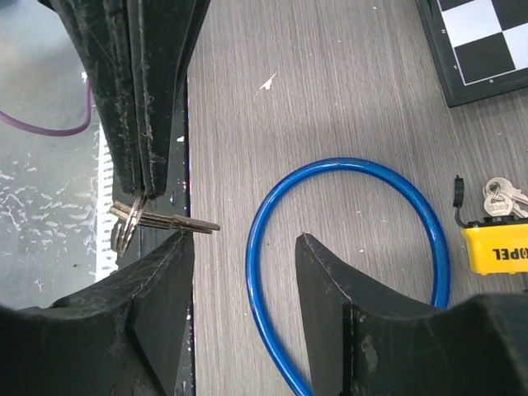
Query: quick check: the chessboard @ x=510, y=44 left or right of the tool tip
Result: Right.
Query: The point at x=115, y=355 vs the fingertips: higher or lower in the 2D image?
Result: Lower.
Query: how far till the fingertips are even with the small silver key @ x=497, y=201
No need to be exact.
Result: 9 centimeters.
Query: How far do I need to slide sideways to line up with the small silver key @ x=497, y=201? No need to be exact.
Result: Right by 19 centimeters.
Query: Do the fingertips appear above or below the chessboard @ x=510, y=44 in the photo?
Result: Below.
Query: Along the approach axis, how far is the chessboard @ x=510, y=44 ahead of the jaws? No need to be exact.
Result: 19 centimeters.
